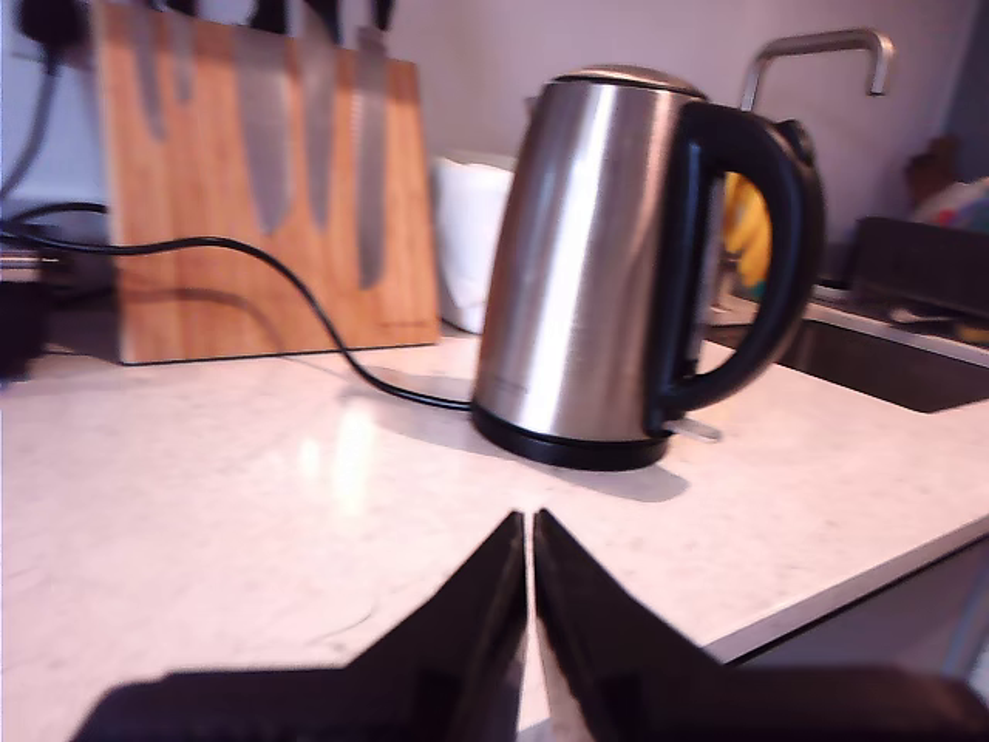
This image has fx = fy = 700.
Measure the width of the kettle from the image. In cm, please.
18.9 cm
